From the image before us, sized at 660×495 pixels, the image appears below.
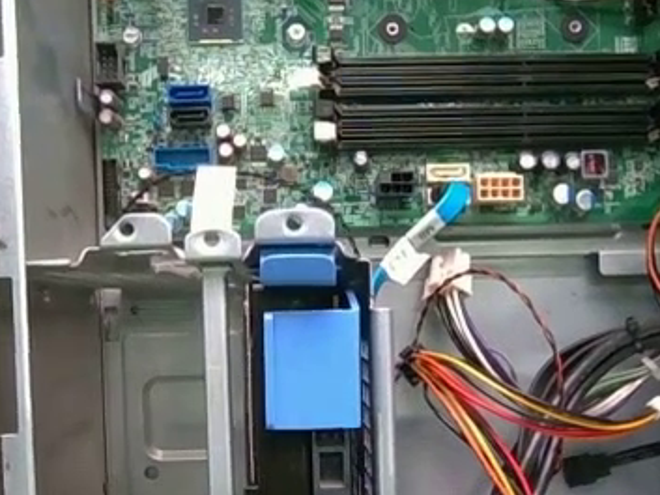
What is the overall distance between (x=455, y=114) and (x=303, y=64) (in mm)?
64

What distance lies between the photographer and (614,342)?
269 millimetres

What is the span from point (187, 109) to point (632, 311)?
0.204 metres

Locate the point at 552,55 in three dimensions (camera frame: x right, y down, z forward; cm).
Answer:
(8.9, -7.7, 30.9)

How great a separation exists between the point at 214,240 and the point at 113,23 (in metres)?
0.180

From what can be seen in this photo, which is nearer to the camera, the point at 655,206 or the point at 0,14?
the point at 0,14

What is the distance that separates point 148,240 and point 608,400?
21.5 centimetres

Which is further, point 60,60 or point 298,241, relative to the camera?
point 60,60

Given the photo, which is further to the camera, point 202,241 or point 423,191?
point 423,191

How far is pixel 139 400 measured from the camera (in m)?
0.309

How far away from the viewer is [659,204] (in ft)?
1.025

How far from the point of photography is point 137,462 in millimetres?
306

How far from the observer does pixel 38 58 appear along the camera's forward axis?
246 millimetres

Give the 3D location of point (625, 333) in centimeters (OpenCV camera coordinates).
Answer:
(10.7, 3.1, 26.9)

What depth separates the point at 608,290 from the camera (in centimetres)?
31.9

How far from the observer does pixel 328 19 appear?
1.021ft

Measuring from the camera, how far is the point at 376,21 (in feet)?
1.025

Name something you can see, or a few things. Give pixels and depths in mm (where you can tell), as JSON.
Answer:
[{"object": "disk", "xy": [309, 365], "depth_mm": 161}, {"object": "cables", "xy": [518, 406]}]
